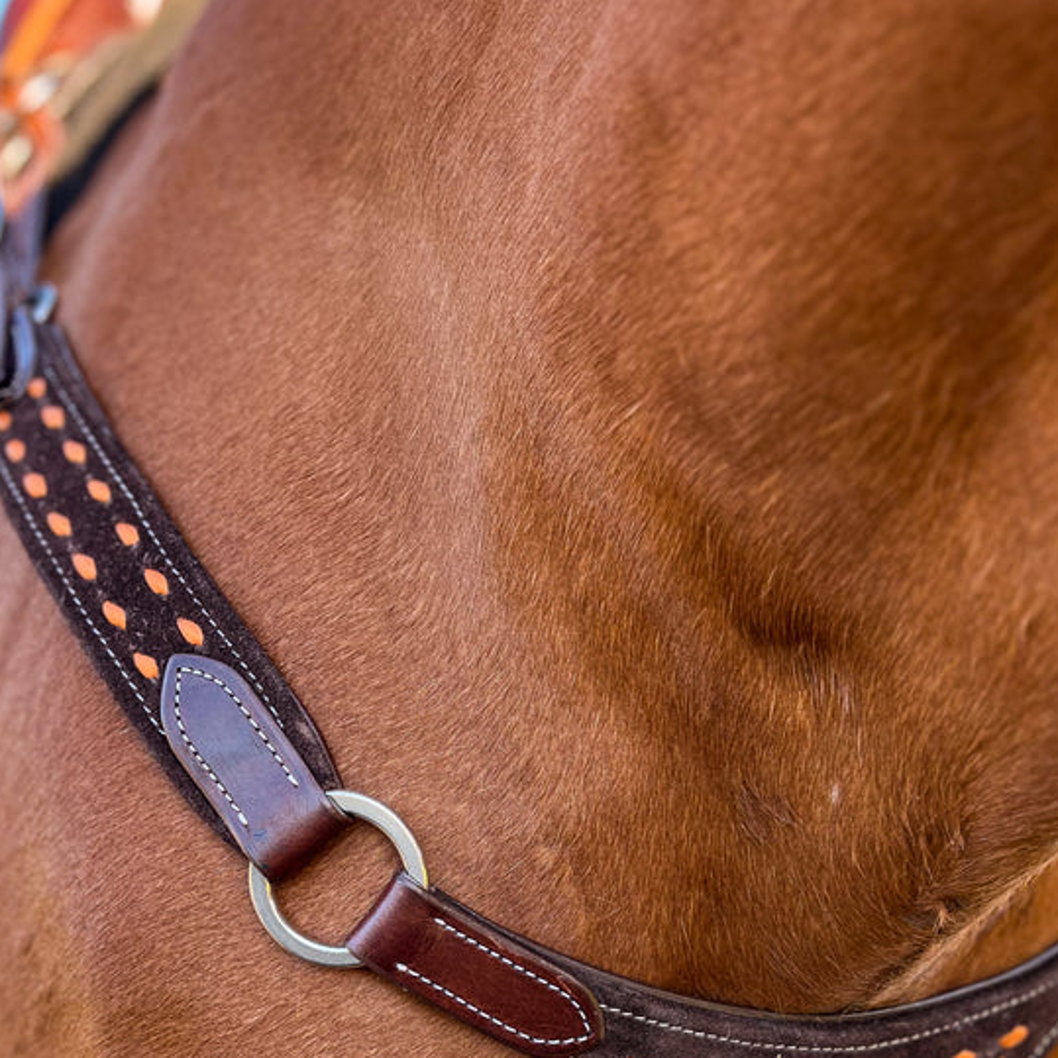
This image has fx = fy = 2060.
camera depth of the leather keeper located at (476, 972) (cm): 70.4
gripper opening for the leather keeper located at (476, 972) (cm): 3.4
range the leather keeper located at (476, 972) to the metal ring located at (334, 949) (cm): 5.2
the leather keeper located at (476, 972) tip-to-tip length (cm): 8.9
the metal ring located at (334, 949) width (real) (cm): 6.2
